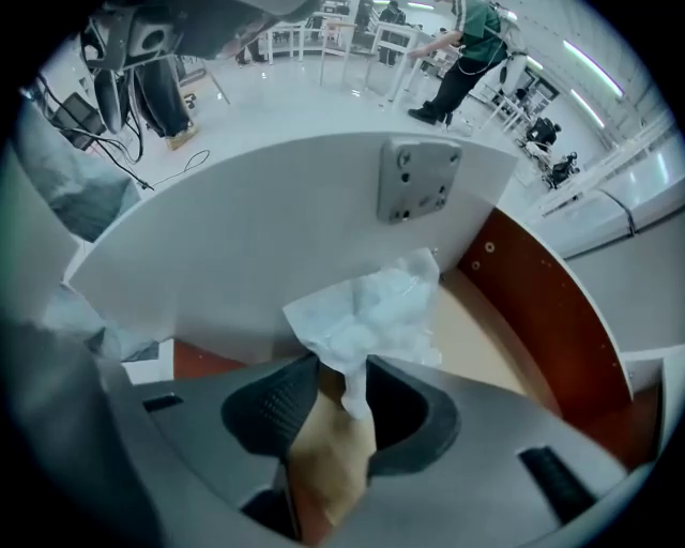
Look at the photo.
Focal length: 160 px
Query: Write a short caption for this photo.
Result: A robot gripper works at a curved container in a bright, busy workspace.
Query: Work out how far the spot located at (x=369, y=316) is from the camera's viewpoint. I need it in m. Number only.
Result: 0.106
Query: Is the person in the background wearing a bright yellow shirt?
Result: No, the shirt is dark green
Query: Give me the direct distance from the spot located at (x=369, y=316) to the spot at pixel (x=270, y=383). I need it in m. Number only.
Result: 0.071
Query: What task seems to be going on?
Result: Gripping a translucent white packet
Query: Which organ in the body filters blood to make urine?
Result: The kidney
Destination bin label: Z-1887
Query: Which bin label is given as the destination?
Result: The destination bin label is Z-1887.
